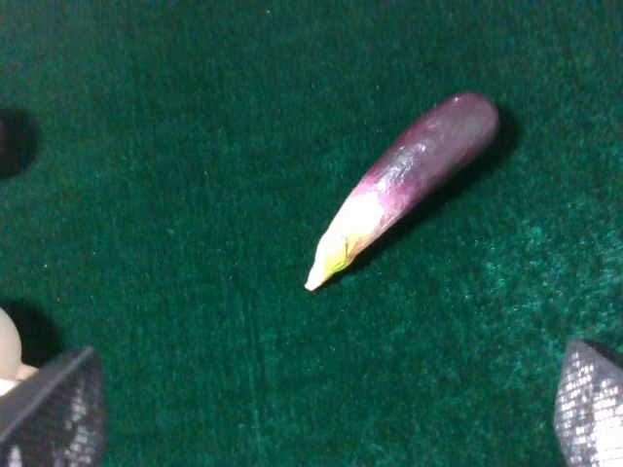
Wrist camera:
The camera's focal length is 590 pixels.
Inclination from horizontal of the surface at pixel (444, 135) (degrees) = 8 degrees
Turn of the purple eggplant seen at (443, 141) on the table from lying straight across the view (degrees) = 39 degrees
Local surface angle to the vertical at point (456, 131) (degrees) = 75 degrees
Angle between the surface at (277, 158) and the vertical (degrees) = 90 degrees
